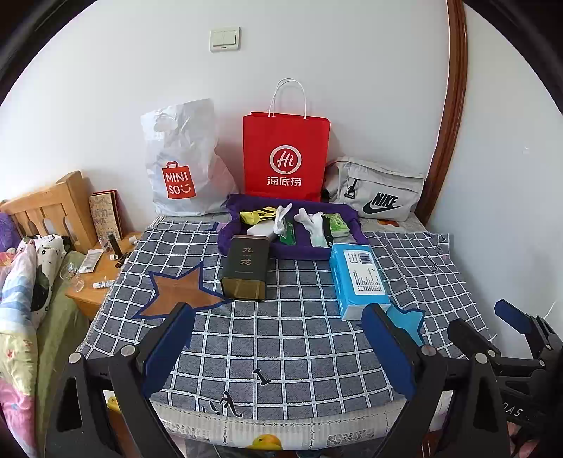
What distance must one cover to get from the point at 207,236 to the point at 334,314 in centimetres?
35.1

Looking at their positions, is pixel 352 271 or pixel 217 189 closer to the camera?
pixel 352 271

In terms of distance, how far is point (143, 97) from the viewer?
476 millimetres

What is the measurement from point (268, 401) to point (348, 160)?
604mm

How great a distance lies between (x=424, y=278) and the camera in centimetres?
45.1

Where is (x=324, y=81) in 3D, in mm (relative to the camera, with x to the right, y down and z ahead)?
(140, -488, 500)

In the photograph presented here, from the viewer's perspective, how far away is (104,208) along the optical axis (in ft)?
2.193

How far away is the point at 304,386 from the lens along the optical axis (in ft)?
0.904

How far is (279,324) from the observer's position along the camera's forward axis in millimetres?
361

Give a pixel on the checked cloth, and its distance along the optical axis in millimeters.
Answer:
(299, 339), 339 millimeters

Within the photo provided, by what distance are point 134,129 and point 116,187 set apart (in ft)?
0.847

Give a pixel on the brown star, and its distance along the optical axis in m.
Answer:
(177,294), 0.384 m

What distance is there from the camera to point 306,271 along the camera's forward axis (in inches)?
18.06

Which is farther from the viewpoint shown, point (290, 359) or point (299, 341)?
point (299, 341)

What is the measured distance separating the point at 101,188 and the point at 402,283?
1.100 metres

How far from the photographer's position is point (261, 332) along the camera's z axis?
0.343 metres

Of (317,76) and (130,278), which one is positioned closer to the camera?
(130,278)

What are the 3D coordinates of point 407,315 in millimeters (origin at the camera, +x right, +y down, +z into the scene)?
(264, 143, 367)

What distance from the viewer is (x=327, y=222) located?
53.5 centimetres
